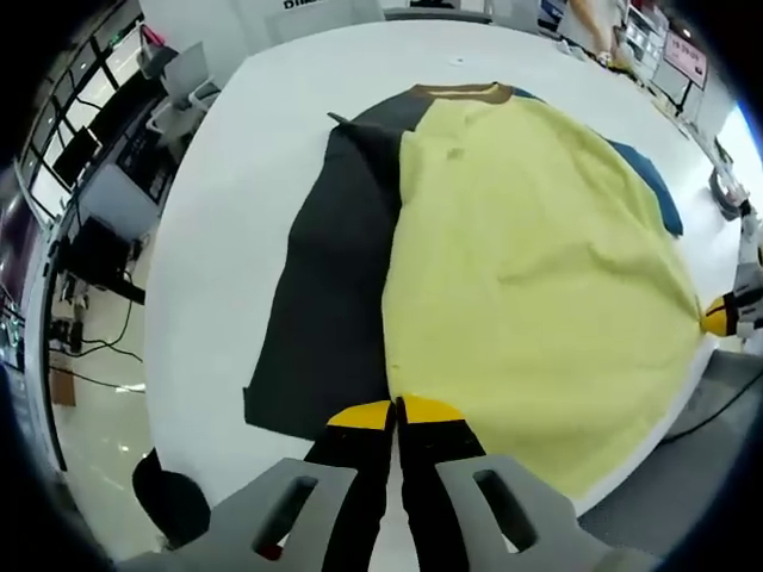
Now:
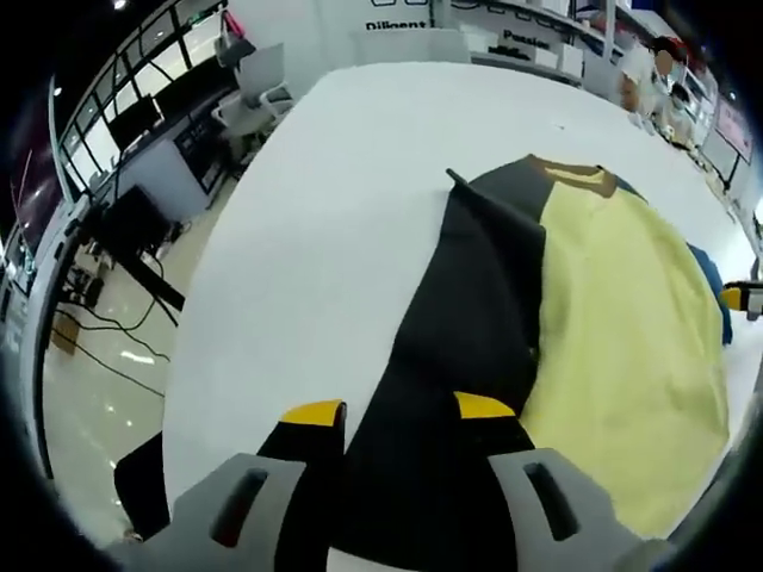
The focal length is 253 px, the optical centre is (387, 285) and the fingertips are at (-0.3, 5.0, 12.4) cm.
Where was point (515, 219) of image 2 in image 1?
[378, 132]
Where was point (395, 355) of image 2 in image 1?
[288, 253]
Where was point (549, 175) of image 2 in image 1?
[430, 96]
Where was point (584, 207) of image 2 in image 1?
[463, 112]
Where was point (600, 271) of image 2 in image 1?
[478, 158]
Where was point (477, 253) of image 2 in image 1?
[353, 169]
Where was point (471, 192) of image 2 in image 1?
[345, 124]
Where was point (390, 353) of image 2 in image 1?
[286, 252]
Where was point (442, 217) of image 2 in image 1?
[325, 151]
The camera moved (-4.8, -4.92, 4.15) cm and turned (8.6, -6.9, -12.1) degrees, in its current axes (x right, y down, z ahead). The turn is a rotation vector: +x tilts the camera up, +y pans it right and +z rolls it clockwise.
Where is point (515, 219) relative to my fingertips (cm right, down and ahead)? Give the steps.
Match in image 1: (378, 132)
Lens distortion: too large to triangulate
Depth ≈ 14.6 cm
Right of the camera ≈ 8.4 cm
Down from the camera ≈ -4.3 cm
Offset = (right, down, depth) - fingertips = (8.4, -4.3, 14.6) - (-0.3, 5.0, 12.4) = (8.7, -9.3, 2.2) cm
Between the fingers? no
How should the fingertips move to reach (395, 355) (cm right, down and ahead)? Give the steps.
Match in image 1: (288, 253)
Lens distortion: too large to triangulate
Depth ≈ 13.2 cm
Right of the camera = (x - centre x) × depth / focal length = (395 - 387) × 13.2 / 253 = 0.4 cm
Down from the camera = (y - centre y) × depth / focal length = (355 - 285) × 13.2 / 253 = 3.7 cm
Offset = (right, down, depth) - fingertips = (0.4, 3.7, 13.2) - (-0.3, 5.0, 12.4) = (0.7, -1.3, 0.8) cm
Between the fingers? maybe
